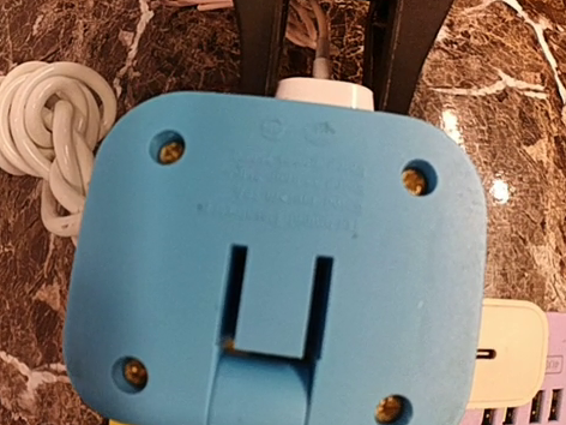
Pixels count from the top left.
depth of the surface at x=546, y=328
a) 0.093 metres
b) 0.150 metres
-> a) 0.093 metres
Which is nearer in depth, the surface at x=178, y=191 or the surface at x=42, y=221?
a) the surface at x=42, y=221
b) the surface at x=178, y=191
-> b) the surface at x=178, y=191
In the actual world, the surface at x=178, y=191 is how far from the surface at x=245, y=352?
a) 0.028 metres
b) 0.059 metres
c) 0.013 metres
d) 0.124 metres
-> a) 0.028 metres
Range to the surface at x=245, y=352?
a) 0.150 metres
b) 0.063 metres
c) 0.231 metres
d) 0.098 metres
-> b) 0.063 metres
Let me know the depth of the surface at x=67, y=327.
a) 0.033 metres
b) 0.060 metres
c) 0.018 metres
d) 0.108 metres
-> b) 0.060 metres
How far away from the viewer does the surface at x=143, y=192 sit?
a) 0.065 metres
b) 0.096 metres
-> a) 0.065 metres
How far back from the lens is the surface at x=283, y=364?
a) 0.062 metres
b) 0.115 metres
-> a) 0.062 metres
